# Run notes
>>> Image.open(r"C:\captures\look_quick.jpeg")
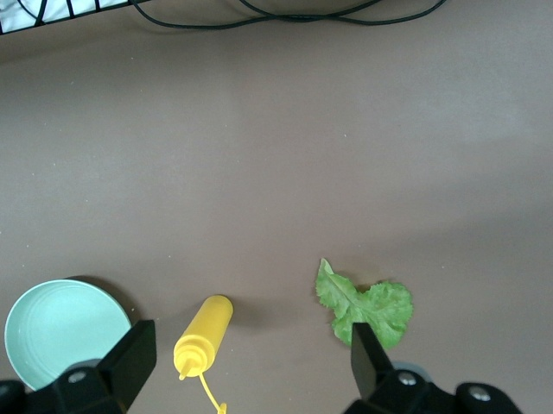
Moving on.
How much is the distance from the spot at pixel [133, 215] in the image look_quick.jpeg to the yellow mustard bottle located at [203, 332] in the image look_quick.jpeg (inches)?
9
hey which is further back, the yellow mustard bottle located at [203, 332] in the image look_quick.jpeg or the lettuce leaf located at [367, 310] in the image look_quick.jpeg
lettuce leaf
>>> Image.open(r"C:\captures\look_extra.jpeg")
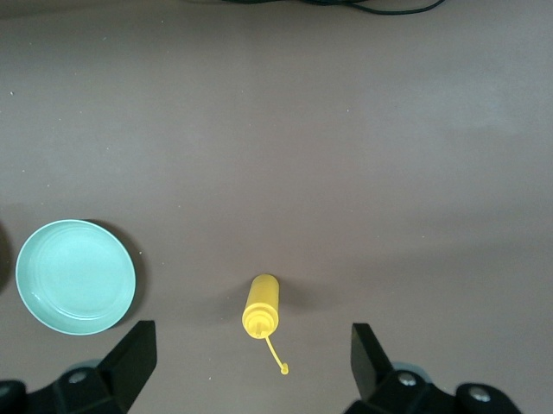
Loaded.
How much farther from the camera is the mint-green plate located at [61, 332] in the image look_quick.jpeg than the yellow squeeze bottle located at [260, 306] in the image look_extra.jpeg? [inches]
4
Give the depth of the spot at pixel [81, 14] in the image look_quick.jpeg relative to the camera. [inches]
19
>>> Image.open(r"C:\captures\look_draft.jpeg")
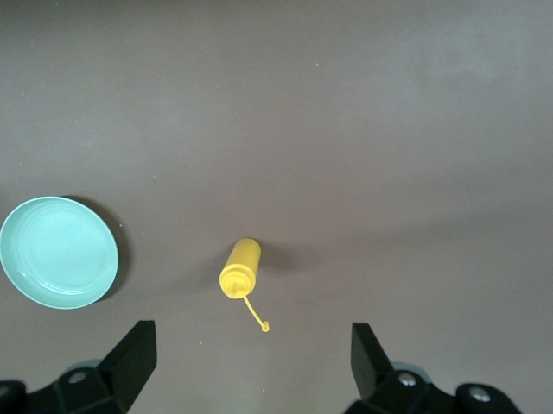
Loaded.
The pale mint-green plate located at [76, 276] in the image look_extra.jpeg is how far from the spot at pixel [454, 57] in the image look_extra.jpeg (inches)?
29
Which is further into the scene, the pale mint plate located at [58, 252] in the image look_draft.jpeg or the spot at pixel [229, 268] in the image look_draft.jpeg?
pale mint plate located at [58, 252] in the image look_draft.jpeg
